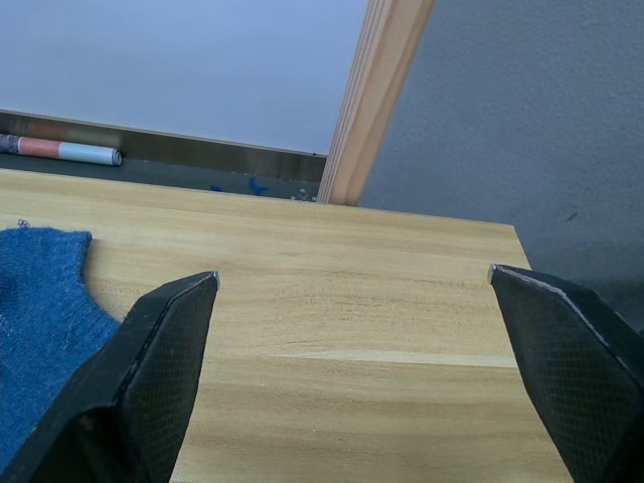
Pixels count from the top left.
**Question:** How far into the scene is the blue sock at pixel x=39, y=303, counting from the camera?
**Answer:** Its depth is about 165 mm.

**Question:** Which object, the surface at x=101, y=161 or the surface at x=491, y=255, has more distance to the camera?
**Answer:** It's the surface at x=101, y=161.

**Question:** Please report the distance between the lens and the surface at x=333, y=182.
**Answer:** 253 mm or so.

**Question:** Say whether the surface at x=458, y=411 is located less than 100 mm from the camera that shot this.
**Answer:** No

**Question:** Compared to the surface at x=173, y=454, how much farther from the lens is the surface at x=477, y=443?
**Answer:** That's about 76 mm.

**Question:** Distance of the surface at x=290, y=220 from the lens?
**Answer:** Estimated at 208 mm.

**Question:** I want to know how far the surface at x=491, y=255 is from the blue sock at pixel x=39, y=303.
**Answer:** It comes to 219 mm.

